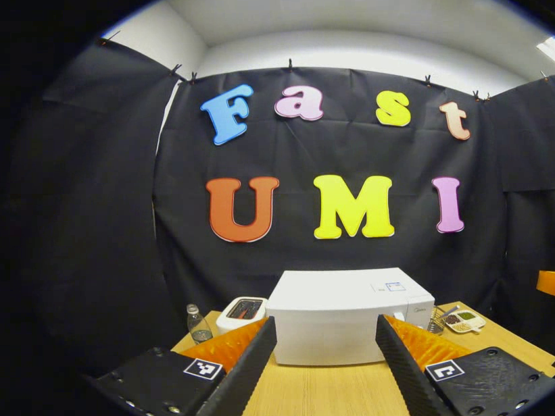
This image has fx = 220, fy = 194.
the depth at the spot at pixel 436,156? about 0.772 metres
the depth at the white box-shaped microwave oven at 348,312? about 0.380 metres
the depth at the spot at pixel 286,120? about 0.884 metres
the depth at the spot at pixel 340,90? about 0.867 metres
